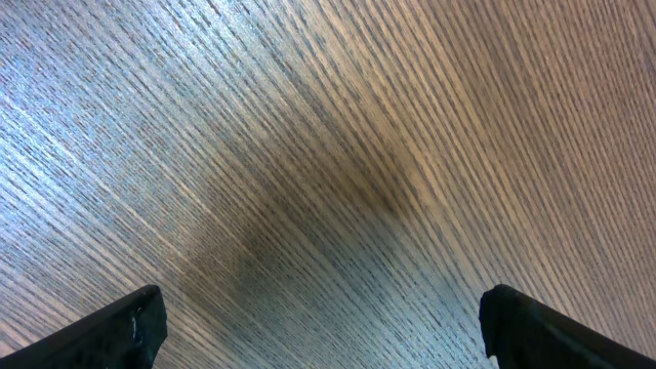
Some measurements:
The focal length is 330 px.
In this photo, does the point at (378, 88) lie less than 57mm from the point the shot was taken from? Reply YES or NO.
NO

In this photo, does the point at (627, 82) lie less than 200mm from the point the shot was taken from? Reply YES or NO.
YES

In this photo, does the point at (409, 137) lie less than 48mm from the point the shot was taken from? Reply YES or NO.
NO

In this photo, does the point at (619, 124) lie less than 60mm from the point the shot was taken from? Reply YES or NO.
NO

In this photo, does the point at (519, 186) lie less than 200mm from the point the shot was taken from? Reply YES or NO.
YES

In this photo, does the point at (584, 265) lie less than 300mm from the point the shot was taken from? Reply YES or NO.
YES

